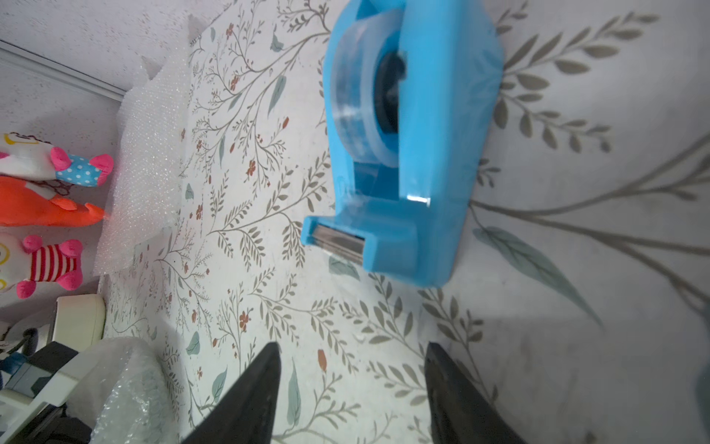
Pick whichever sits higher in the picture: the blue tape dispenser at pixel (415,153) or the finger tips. the blue tape dispenser at pixel (415,153)
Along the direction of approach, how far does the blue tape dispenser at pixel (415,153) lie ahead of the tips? 0.7 inches
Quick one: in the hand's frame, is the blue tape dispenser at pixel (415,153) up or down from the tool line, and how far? up by 2.7 inches
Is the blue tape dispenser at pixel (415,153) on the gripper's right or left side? right
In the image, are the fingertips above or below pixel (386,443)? above
